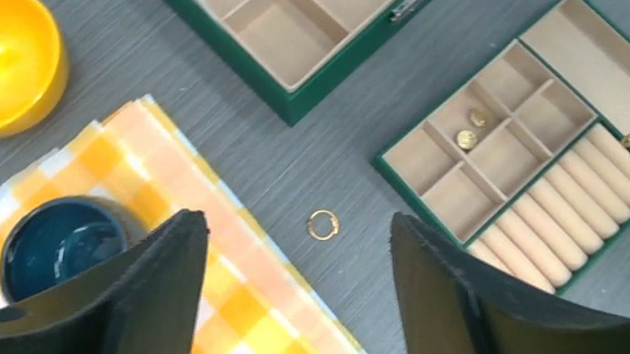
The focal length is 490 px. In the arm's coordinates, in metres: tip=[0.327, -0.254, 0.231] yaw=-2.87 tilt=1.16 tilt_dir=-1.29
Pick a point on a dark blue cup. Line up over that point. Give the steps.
Dark blue cup: pixel (65, 235)
Spot straight below the gripper: (303, 271)
Gap right in the image: about -0.166 m
Gap up in the image: about 0.024 m
Image right, in the arm's axes = (cos(yaw), sin(yaw)) = (cos(-2.87), sin(-2.87)) = (-0.963, -0.268)
Image up, in the arm's axes = (-sin(yaw), cos(yaw)) = (0.268, -0.963)
Move = gap right * image right + gap up * image up = -0.166 * (-0.963, -0.268) + 0.024 * (0.268, -0.963) = (0.166, 0.021) m
New position = tip + move = (0.327, -0.254) + (0.166, 0.021) = (0.493, -0.233) m
Length of the move = sqrt(0.166^2 + 0.021^2) = 0.167 m
Already lined up (within 0.02 m)? 0.167 >= 0.02, so no
